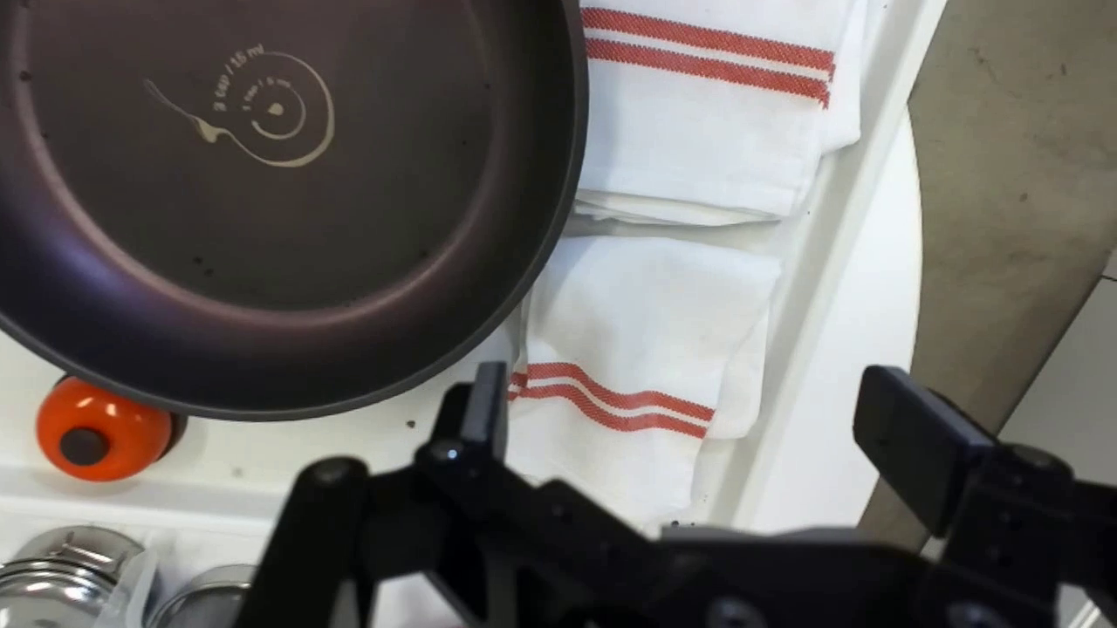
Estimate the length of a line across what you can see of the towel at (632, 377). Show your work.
Real size ≈ 15.1 cm
Opposite edges: (521, 359), (754, 398)
Size in the image = √((754 − 521)² + (398 − 359)²) = 236 px
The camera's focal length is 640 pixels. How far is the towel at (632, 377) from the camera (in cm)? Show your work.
Depth = focal length × real size / size in the image = 640 × 15.1 / 236 = 40.9 cm
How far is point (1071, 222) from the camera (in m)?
1.342
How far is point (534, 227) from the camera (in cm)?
34.0
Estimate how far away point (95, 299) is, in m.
0.342
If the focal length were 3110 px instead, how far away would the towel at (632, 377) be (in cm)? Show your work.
Depth = focal length × real size / size in the image = 3110 × 15.1 / 236 = 199.0 cm
